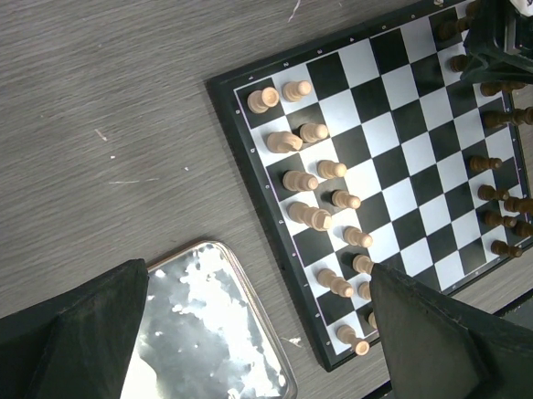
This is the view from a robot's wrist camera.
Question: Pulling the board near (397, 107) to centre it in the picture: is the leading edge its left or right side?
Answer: left

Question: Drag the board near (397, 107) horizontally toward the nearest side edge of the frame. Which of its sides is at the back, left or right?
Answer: left

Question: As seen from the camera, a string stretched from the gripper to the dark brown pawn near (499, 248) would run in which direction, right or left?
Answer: right

